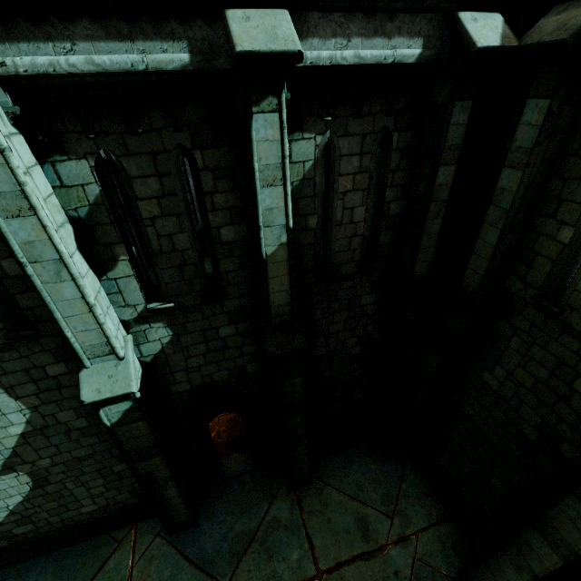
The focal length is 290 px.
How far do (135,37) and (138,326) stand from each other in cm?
425

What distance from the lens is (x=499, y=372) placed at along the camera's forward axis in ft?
19.6

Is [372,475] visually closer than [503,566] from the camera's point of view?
No

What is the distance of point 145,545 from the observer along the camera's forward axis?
7.37 metres

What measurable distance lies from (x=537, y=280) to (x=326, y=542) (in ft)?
25.0

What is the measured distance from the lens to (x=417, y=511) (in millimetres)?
7715

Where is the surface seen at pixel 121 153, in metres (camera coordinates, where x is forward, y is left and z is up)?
(3.92, 2.28, 1.84)

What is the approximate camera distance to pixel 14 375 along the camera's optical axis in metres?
5.16

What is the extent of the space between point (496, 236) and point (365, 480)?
736cm

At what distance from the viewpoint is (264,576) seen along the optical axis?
681 cm

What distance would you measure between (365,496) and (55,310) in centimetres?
861

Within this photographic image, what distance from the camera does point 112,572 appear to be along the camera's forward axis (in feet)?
22.9

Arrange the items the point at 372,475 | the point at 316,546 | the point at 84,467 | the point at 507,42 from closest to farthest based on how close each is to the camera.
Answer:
1. the point at 507,42
2. the point at 84,467
3. the point at 316,546
4. the point at 372,475

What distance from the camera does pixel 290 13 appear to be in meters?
3.48

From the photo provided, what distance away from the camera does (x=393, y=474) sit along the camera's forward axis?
8.47m

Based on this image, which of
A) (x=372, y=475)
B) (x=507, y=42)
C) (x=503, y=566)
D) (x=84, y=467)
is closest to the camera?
(x=507, y=42)

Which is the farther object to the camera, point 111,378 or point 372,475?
point 372,475

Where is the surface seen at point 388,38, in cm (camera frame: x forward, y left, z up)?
(391, -131, 339)

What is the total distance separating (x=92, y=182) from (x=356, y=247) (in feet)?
14.8

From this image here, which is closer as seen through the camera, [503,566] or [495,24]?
[495,24]

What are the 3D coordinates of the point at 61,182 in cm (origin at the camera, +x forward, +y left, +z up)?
(390, 308, 145)

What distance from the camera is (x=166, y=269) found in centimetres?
496

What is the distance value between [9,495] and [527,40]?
40.7 ft
